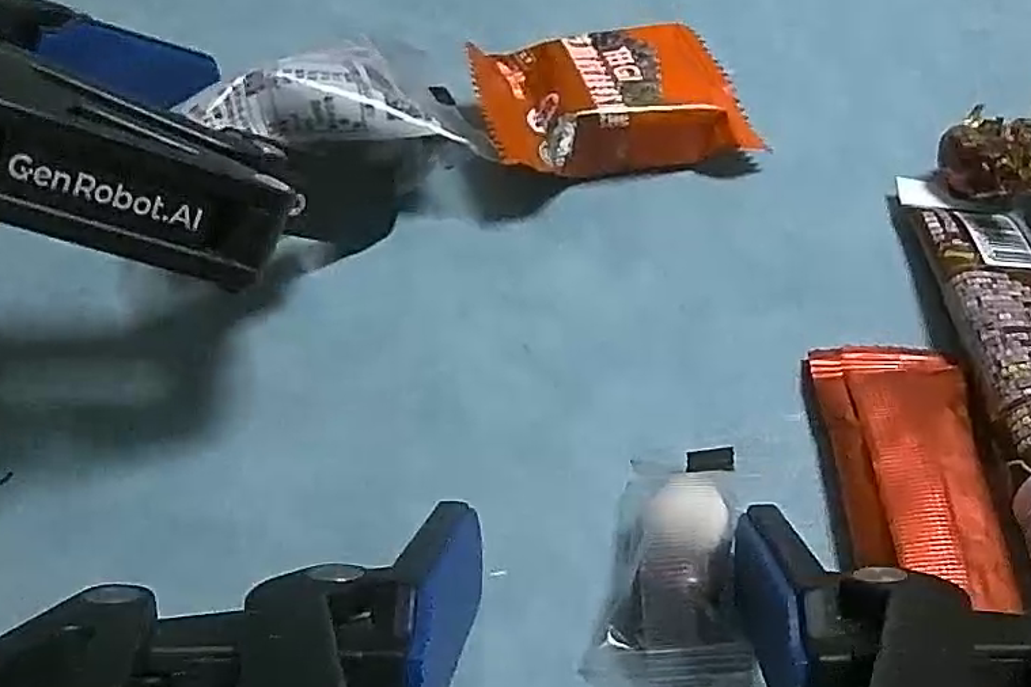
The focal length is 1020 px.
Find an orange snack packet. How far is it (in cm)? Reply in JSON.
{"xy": [606, 99], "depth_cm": 24.6}
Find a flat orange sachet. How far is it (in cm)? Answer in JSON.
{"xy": [905, 459], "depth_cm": 17.7}
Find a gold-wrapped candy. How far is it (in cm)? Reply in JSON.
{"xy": [993, 154], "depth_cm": 23.7}
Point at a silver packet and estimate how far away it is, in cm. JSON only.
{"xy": [321, 99], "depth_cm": 22.4}
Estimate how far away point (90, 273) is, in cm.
22.9
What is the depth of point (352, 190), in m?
0.252
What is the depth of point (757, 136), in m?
0.274
